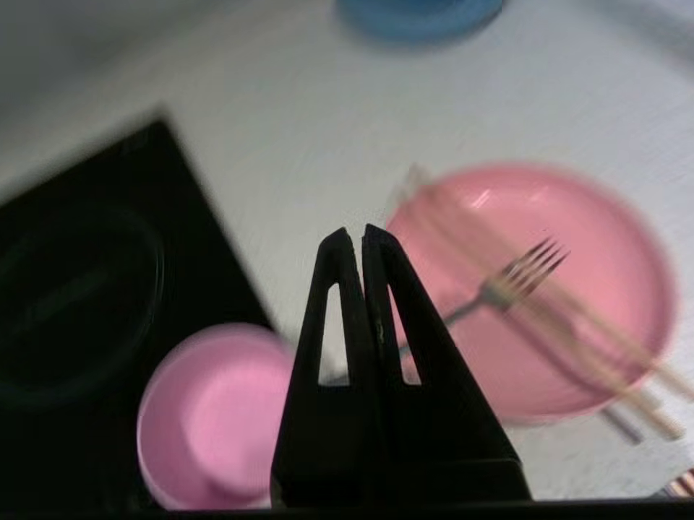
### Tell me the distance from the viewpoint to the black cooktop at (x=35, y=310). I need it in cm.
43.2

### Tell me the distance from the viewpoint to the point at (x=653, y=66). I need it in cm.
46.8

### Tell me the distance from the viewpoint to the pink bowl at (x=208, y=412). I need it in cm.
34.2

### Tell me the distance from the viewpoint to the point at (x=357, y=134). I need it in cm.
48.4

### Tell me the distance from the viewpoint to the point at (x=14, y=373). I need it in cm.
39.9

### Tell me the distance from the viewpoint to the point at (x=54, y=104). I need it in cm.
60.3

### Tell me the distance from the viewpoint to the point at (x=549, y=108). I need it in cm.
46.4

